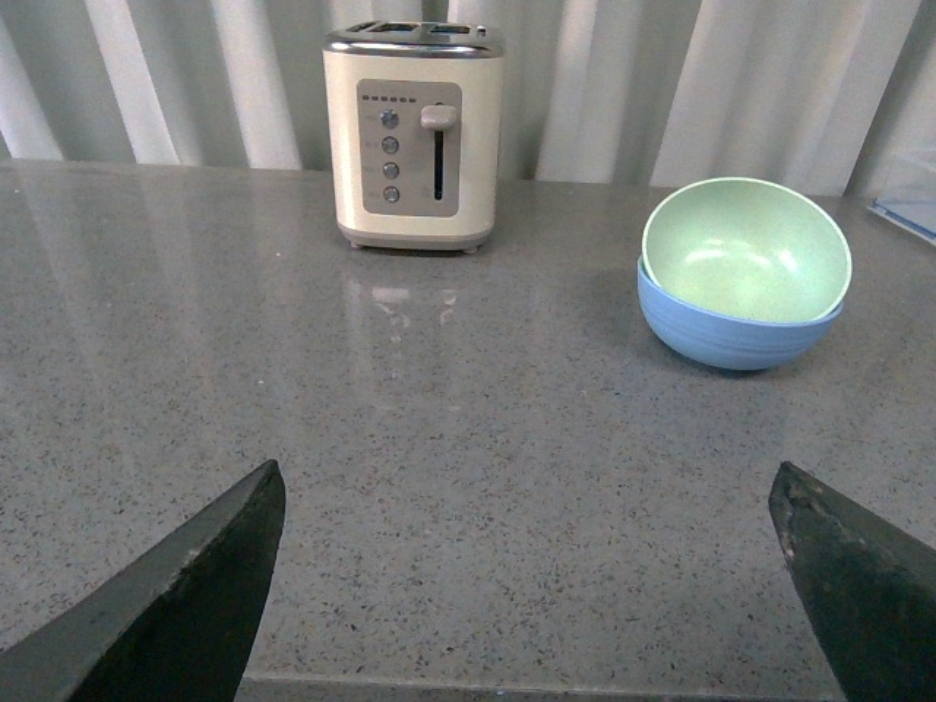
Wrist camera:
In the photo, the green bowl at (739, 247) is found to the right of the gripper.
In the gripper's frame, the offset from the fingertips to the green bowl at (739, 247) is 195 millimeters right, 75 millimeters down and 340 millimeters forward.
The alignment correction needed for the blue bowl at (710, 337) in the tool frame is 144 millimeters right and 101 millimeters down.
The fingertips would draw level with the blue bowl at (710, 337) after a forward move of 245 millimeters.
